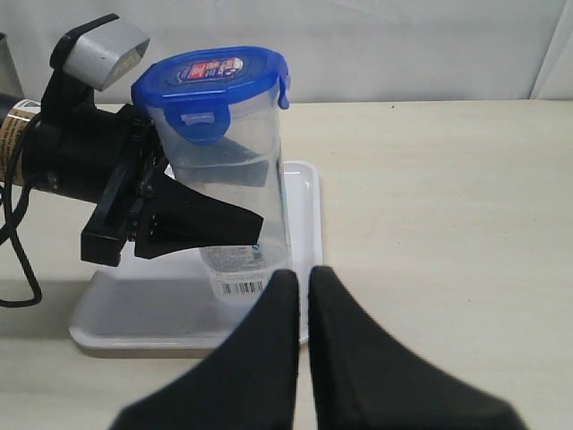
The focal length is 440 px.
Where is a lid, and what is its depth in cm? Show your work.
Pixel: (193, 85)
Edge pixels: (162, 110), (287, 68)
Apparent size = sqrt((287 - 162)^2 + (110 - 68)^2) = 132 px
Real size: about 7.4 cm
Depth = focal length * real size / apparent size = 440 * 7.4 / 132 = 24.7 cm
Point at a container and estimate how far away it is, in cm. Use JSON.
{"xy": [211, 100], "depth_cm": 22.5}
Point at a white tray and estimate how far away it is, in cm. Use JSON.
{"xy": [144, 305], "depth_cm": 36.7}
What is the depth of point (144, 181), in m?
0.253
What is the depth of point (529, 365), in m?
0.310
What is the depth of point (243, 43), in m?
0.636
